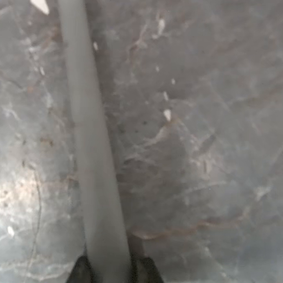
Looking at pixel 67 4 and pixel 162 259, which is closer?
pixel 67 4

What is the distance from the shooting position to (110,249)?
0.09 m

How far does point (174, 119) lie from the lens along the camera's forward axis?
0.08m

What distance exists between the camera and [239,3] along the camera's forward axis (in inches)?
2.89

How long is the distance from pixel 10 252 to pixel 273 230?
0.09 m

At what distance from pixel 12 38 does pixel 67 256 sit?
70mm

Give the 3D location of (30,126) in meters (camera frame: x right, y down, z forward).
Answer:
(-0.034, -0.004, 0.081)

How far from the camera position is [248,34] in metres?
0.08

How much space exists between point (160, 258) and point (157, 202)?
2.1cm

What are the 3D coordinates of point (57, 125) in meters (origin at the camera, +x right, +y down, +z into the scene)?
(-0.026, -0.005, 0.081)

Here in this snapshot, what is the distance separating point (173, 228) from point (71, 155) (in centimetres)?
4.2

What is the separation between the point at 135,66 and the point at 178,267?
68mm

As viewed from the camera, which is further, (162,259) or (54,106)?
(162,259)

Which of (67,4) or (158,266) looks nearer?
(67,4)

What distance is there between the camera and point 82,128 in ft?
0.27

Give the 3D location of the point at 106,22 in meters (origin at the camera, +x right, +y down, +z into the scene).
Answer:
(-0.010, -0.031, 0.072)

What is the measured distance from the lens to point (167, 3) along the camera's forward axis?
7.2cm

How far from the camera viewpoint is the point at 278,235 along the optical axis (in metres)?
0.10

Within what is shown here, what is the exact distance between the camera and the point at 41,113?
0.262ft

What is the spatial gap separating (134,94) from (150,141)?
0.049 ft

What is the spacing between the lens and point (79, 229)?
0.10 meters
